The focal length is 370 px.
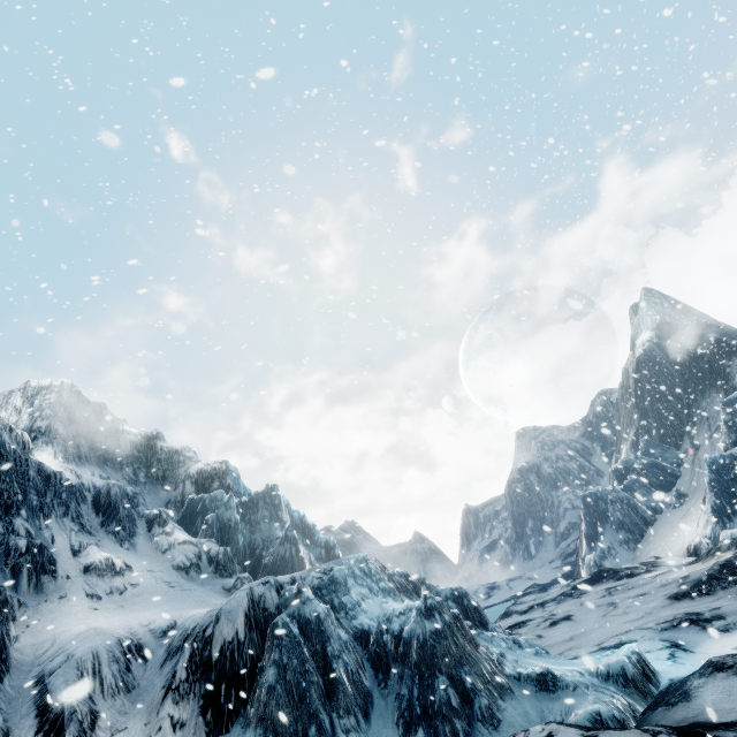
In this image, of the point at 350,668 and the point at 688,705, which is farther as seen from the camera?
the point at 350,668

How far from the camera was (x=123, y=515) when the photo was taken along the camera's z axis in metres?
23.0

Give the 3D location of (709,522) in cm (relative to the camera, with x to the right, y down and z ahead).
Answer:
(2470, 1112, 2666)

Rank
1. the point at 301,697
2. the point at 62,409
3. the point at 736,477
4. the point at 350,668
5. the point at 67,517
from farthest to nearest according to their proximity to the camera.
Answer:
the point at 62,409, the point at 736,477, the point at 67,517, the point at 350,668, the point at 301,697

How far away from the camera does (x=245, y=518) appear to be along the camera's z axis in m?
28.0

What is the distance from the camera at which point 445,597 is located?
13531 mm

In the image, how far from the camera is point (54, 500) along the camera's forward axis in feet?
66.7

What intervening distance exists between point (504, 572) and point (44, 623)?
3332 inches

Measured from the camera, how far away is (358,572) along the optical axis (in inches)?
497

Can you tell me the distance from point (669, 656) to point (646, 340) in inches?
2346

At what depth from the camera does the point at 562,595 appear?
2586 centimetres

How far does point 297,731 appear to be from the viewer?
797 centimetres

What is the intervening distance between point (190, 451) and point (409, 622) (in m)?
32.9

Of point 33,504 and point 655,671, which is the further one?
point 33,504

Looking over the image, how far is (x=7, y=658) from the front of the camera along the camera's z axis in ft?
31.8

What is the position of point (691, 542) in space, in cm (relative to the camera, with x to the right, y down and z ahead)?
(2419, 1306, 2759)

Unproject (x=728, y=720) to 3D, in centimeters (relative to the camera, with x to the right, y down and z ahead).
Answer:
(555, 543, 569)

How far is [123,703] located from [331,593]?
5.59m

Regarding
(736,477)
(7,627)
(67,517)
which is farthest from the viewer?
(736,477)

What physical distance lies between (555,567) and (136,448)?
5915 cm

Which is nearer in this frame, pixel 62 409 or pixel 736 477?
pixel 736 477

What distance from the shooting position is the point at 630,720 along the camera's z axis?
23.9 feet

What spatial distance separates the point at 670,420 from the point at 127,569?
57.6m
